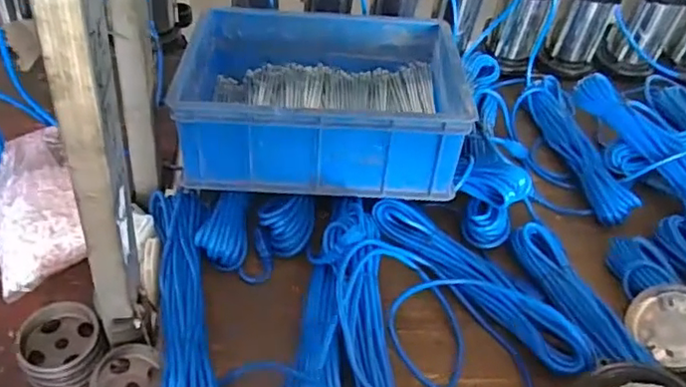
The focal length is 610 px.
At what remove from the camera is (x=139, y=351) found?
698 millimetres

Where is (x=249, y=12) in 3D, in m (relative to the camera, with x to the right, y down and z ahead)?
(-0.157, -0.302, 0.999)

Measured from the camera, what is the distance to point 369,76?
1.04m

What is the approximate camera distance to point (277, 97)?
3.230 ft

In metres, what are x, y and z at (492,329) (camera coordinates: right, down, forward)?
(0.192, 0.175, 0.804)

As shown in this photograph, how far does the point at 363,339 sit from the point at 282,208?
0.741 feet

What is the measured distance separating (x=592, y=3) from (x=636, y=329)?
65.6 centimetres

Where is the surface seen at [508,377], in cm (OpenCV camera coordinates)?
(20.2, 22.5, 76.8)

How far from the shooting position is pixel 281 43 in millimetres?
1016

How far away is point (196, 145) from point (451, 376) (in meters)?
0.44

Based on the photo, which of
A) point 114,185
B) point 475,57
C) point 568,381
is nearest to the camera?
point 114,185

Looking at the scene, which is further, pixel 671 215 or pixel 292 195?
pixel 671 215

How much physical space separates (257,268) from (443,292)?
0.840ft

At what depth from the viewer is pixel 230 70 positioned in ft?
3.40

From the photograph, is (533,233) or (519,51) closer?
(533,233)

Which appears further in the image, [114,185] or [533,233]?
[533,233]

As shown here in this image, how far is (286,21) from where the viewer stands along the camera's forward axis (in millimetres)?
1002

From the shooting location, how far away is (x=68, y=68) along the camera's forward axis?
44.6 centimetres

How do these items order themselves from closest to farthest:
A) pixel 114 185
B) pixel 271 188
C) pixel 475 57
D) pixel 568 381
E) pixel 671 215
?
pixel 114 185
pixel 568 381
pixel 271 188
pixel 671 215
pixel 475 57

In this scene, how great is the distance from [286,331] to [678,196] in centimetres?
65.7

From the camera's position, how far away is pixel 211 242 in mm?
816

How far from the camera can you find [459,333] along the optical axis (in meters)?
0.80

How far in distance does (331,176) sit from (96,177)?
1.220ft
